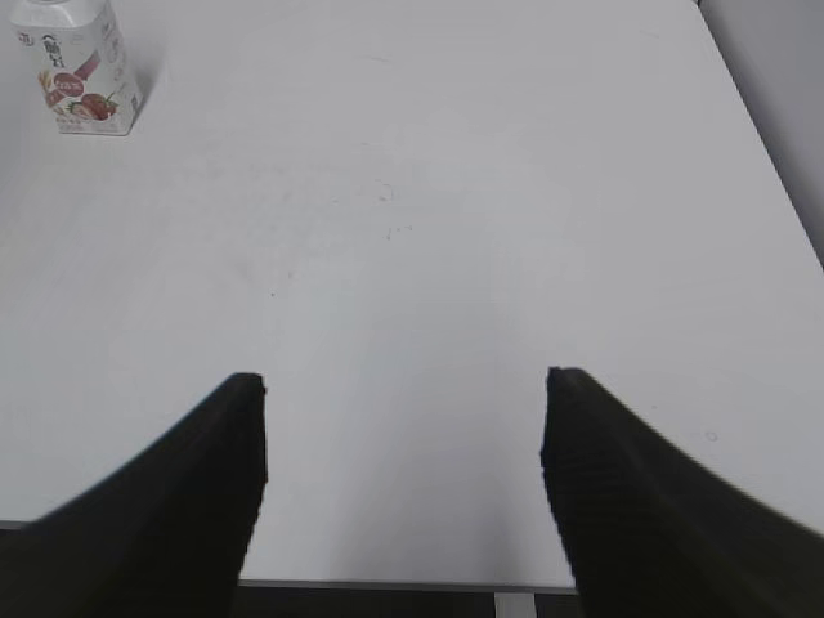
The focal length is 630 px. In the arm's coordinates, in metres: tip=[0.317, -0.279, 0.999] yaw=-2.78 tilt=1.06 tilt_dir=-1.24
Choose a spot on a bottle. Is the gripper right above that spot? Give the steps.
Bottle: at (72, 41)
Where the gripper would land: below the image
Offset right in the image ≈ -0.215 m
Offset up in the image ≈ 0.348 m
Image right, in the arm's axes = (cos(yaw), sin(yaw)) = (cos(-2.78), sin(-2.78)) = (-0.935, -0.354)
Image up, in the arm's axes = (-sin(yaw), cos(yaw)) = (0.354, -0.935)
Move = offset right × image right + offset up × image up = -0.215 × (-0.935, -0.354) + 0.348 × (0.354, -0.935) = (0.324, -0.249) m
Target = tip + move = (0.317, -0.279) + (0.324, -0.249) = (0.641, -0.528) m
Length of the move = √(0.324² + (-0.249)²) = 0.409 m
Lined up (within 0.02 m)? 0.409 ≥ 0.02, so no
